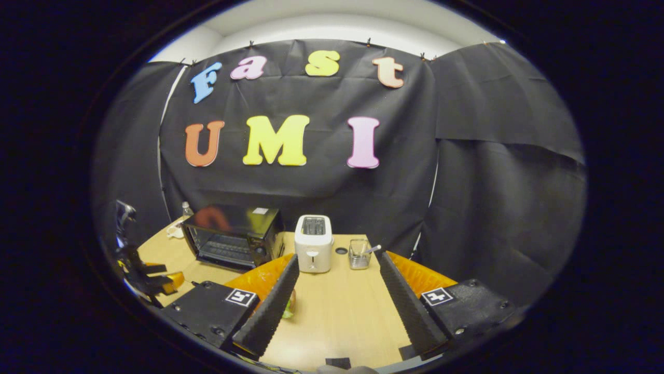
The depth of the spot at (247, 157) is 80.6 cm.
The distance from the spot at (291, 120) to the spot at (413, 235) is 108.6 cm.
Measured from the camera, the spot at (336, 112) is 79.2 cm away.
Looking at the spot at (318, 303) and the spot at (291, 120), the one further back is the spot at (291, 120).
The camera is separated from the spot at (413, 235) by 98.7 cm.
The scene depth at the spot at (358, 92) is 76.0 cm.
